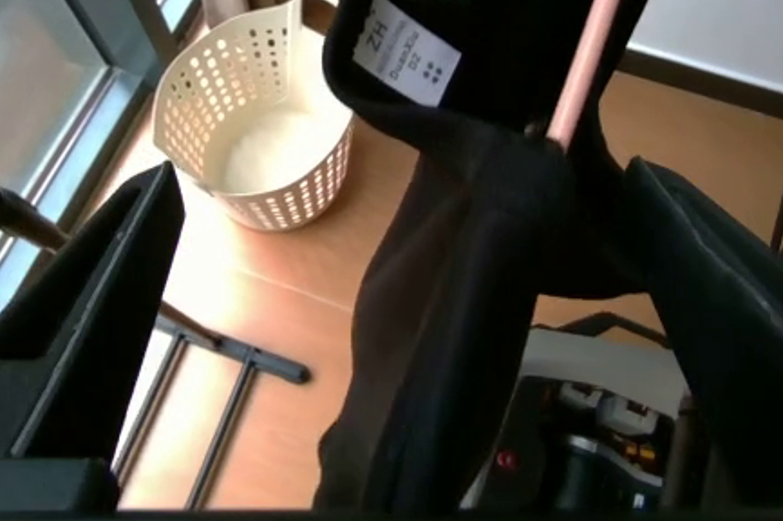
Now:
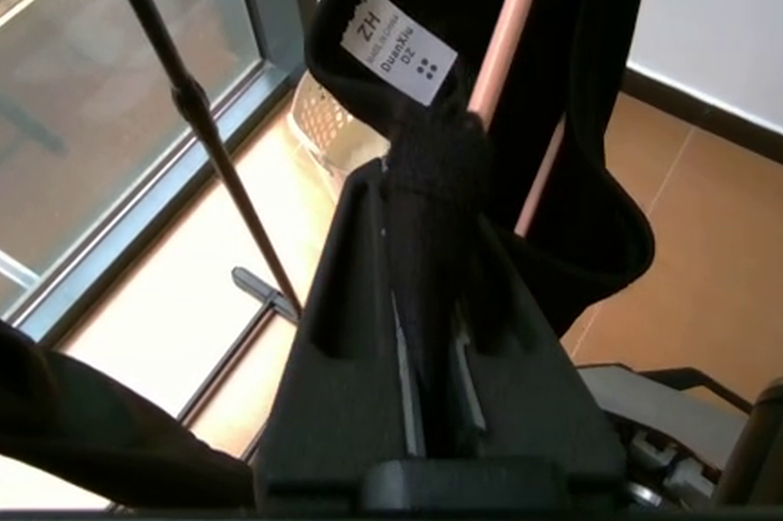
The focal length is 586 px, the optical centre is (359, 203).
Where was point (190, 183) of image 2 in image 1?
[61, 222]
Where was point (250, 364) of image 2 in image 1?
[174, 403]
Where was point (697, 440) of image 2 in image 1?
[621, 387]
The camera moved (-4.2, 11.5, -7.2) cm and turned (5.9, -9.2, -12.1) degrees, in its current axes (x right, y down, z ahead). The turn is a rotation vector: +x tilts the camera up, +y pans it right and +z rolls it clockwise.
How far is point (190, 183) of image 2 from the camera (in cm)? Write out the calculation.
In image 1: (61, 222)
Lens distortion: small
With the camera's turn undone = (61, 222) rotated by (-5.9, 9.2, 12.1) degrees = (166, 230)
Parallax in y = 230 − 183 = 47 px
Pixels from centre = 230 − 203 = 27 px
Depth = (focal length × move down − pixels from centre × move ahead) ÷ parallax = (586 × 11.5 − 27 × (-7.2)) ÷ 47 = (6739 − (-194.4)) ÷ 47 = 6933.4 ÷ 47 = 147.5 cm
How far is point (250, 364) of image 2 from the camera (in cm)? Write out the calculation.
In image 1: (174, 403)
Lens distortion: small
With the camera's turn undone = (174, 403) rotated by (-5.9, 9.2, 12.1) degrees = (225, 428)
Parallax in y = 428 − 364 = 64 px
Pixels from centre = 428 − 203 = 225 px
Depth = (focal length × move down − pixels from centre × move ahead) ÷ parallax = (586 × 11.5 − 225 × (-7.2)) ÷ 64 = (6739 − (-1620)) ÷ 64 = 8359 ÷ 64 = 130.6 cm
